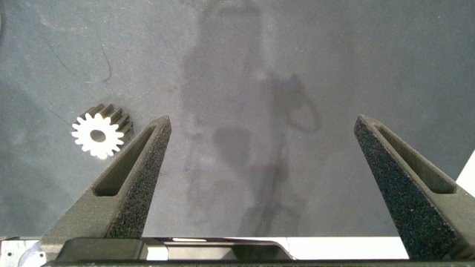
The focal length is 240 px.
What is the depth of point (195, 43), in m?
0.24
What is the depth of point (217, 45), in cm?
24.0
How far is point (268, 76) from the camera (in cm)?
25.7
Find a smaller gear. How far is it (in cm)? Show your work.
Pixel: (102, 125)
Endpoints: (83, 151), (120, 109)
Apparent span = √((120 − 83)² + (151 − 109)²) = 56 px
Physical span ≈ 5.6 cm
Distance = focal length × physical span ÷ apparent span = 240 × 5.6 ÷ 56 = 24.0 cm
